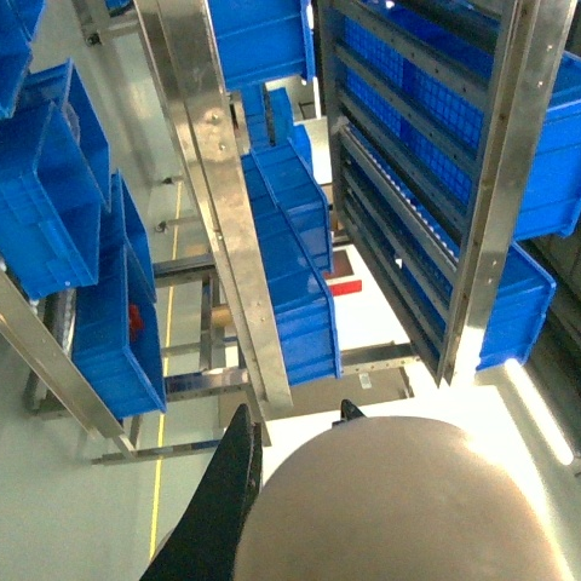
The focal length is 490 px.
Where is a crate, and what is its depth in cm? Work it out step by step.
Pixel: (262, 35)
Edges: (216, 45), (311, 37)
Size in pixels = sqrt((311 - 216)^2 + (45 - 37)^2) = 95 px
Actual size: about 15.1 cm
Depth = focal length * actual size / size in pixels = 490 * 15.1 / 95 = 77.9 cm
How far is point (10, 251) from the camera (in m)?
1.052
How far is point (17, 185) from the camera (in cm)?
95.7
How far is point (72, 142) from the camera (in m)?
1.311
